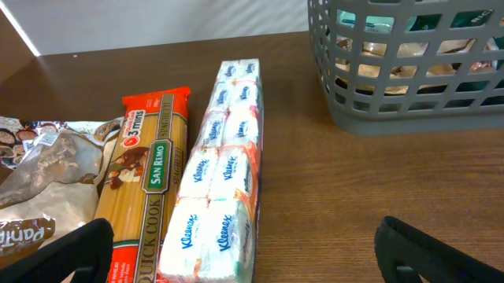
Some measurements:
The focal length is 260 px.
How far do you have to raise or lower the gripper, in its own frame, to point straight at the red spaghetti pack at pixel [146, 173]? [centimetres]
down 7.3cm
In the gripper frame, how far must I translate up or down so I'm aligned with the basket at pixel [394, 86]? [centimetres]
up 1.0cm
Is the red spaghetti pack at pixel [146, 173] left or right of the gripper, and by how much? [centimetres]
left 11.0cm
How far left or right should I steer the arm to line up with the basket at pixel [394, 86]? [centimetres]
right 14.2cm
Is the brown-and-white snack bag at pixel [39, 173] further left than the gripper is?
yep
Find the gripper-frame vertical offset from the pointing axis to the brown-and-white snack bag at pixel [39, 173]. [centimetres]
down 8.3cm
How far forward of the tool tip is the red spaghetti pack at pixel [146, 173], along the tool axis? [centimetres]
15.1cm
